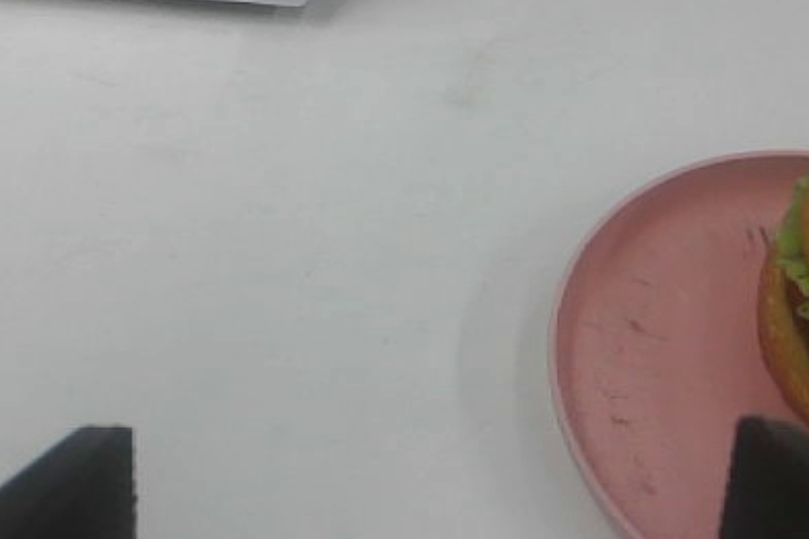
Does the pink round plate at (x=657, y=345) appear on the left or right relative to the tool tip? Right
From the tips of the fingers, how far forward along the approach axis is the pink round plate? Approx. 25.9 cm
